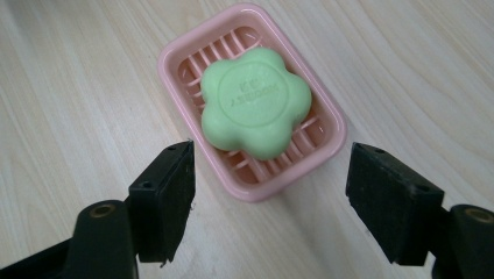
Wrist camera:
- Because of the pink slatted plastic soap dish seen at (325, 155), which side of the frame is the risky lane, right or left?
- right
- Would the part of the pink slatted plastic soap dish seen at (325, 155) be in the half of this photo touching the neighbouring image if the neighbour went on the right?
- yes
